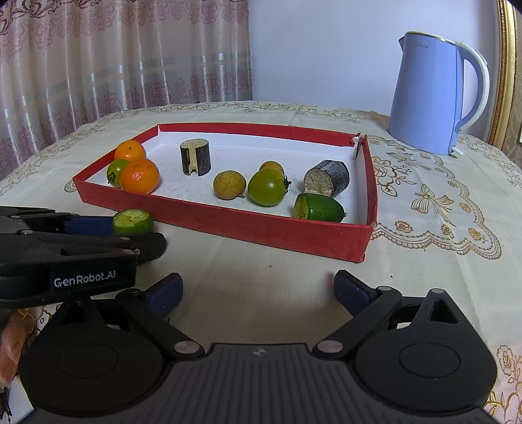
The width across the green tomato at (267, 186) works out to 1.3 inches.
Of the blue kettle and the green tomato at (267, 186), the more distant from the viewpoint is the blue kettle.
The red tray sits 6.3 inches from the camera.
